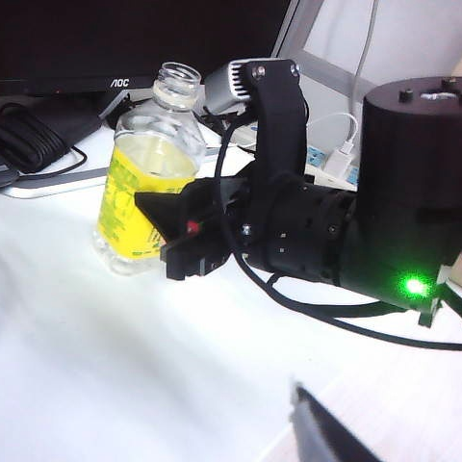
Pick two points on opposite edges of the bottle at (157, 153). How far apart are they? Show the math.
Physical span: about 17.2 cm
Endpoints: (133, 273), (176, 63)
Span in pixels = sqrt((176 - 133)^2 + (273 - 63)^2) = 214 px
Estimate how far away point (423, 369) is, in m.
0.378
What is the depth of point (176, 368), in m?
0.308
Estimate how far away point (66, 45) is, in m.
0.400
